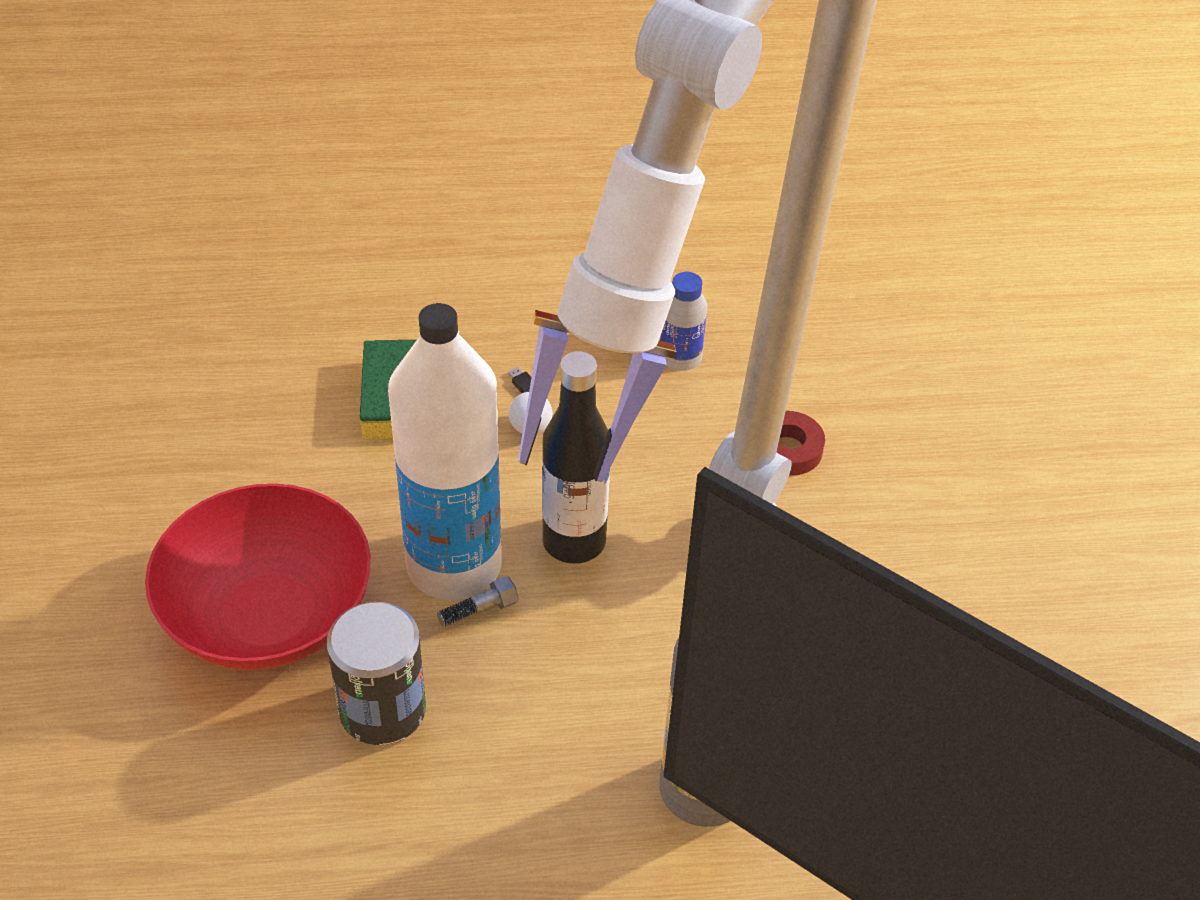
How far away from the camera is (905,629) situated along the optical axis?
0.902 meters

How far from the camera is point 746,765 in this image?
1104 mm

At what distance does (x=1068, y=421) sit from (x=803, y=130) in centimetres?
58.4

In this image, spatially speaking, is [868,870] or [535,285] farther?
[535,285]

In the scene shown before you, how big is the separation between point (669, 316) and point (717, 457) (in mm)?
230

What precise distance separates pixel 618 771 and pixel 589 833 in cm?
6.2

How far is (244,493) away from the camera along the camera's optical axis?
1.445 meters

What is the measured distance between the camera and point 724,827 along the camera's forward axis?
130.1cm

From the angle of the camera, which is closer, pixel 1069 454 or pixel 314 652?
pixel 314 652

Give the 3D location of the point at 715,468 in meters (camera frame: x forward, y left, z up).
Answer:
(1.422, -0.103, -0.016)

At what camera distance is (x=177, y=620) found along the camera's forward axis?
1.388 m

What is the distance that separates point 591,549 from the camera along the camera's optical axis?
1468 millimetres

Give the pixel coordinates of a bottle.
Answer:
(447, 460)

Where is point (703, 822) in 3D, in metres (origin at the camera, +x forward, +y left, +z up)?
(1.296, -0.084, -0.302)

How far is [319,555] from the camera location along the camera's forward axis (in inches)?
57.24

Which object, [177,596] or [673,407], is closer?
[177,596]

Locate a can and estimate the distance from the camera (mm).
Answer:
[377,672], 1262 mm

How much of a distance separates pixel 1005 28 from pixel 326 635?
50.05 inches

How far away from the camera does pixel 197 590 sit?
4.680 ft
